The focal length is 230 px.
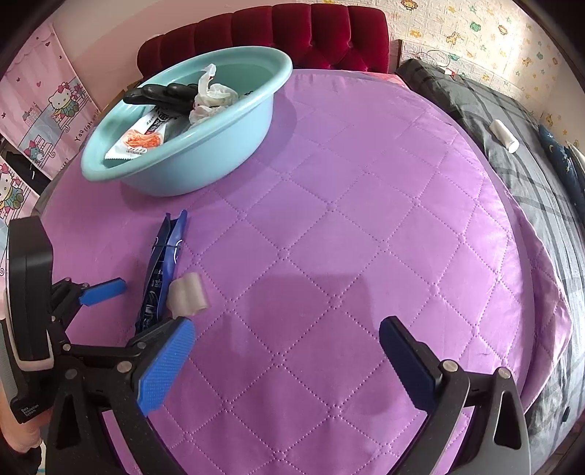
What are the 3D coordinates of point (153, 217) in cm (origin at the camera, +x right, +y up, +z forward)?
(-15.9, 4.2, 22.9)

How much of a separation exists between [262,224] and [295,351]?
0.377 feet

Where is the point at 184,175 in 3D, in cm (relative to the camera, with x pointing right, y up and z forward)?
(-9.9, 7.4, 18.7)

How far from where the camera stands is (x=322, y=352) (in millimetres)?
155

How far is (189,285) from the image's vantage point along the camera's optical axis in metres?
0.180

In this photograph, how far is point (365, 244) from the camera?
18.1 centimetres

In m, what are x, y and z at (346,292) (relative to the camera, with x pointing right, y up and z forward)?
(0.045, -0.030, 0.170)

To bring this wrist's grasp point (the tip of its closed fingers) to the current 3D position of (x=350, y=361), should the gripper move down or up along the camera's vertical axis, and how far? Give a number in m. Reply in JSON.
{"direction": "down", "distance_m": 0.044}

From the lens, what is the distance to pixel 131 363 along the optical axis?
65 millimetres

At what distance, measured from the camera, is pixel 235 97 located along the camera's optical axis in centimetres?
20.8

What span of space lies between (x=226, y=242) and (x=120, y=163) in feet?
0.517

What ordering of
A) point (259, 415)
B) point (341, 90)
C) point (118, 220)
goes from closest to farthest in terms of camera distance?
point (259, 415), point (118, 220), point (341, 90)

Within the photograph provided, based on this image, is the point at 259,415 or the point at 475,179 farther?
the point at 475,179

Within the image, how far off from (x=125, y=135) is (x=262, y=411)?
311 millimetres

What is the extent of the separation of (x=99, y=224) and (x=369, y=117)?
15.92 inches

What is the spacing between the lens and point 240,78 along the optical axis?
248 mm

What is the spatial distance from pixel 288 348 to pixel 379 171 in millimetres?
188

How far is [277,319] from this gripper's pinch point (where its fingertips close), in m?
0.044

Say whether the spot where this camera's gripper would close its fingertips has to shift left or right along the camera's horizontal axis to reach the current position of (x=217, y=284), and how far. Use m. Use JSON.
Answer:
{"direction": "left", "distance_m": 0.063}

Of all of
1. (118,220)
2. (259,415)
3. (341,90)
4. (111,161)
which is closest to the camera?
(259,415)

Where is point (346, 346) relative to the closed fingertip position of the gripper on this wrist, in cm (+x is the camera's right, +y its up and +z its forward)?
(4.2, -3.3, 2.4)

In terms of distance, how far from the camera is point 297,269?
0.601 feet

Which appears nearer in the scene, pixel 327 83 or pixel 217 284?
pixel 217 284

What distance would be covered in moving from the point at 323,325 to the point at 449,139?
0.936 feet

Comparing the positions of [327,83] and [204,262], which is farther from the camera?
[327,83]

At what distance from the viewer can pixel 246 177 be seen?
231 mm

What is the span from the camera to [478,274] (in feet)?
0.502
